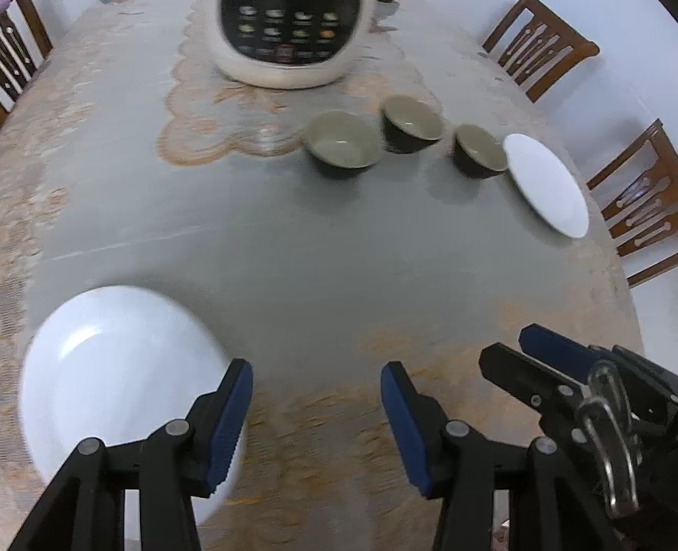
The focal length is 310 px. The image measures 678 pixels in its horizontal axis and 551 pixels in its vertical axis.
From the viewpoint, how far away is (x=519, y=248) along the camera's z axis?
0.861ft

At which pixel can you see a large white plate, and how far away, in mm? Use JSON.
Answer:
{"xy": [118, 373], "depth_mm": 142}

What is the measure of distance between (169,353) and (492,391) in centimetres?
22.1

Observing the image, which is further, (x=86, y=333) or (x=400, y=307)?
(x=400, y=307)

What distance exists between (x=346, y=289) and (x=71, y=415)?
19.9cm

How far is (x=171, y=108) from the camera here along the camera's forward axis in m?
0.230

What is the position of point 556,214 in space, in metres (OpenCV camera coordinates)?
(0.260, -0.074, 0.302)

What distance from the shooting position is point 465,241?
0.804 ft

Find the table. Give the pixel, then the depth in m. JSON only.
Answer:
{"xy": [275, 255], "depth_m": 0.201}

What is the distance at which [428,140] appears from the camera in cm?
23.5

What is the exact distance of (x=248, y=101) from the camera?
0.821ft

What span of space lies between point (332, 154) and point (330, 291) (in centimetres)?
11.5

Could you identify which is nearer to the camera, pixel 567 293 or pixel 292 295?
pixel 292 295

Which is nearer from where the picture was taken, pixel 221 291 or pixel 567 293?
pixel 221 291

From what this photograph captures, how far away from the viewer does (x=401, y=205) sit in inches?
9.51

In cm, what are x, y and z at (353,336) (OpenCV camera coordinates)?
(0.9, 3.8, 19.4)

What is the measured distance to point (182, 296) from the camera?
17.6 centimetres

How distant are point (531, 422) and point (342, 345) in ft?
0.578

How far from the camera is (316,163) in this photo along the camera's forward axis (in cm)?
21.4

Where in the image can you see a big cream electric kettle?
[291,15]
